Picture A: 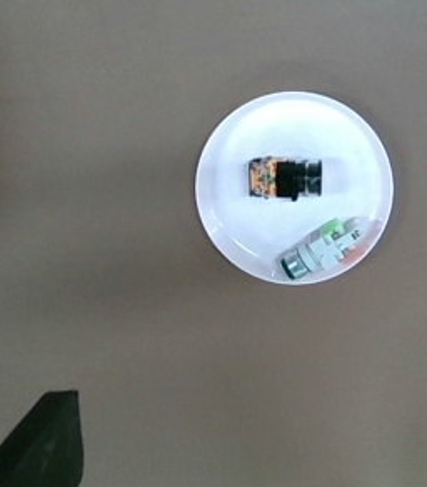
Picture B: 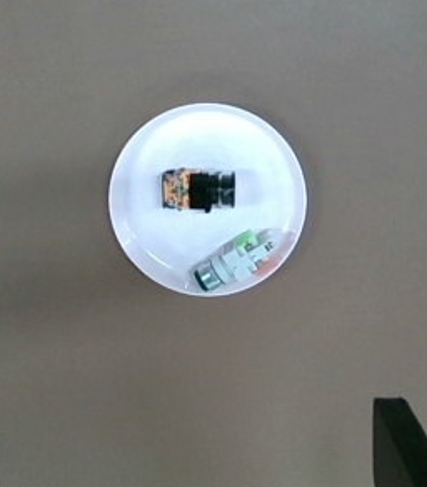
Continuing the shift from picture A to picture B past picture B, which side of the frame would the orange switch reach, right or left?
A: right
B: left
B
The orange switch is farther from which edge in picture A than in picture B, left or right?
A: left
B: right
A
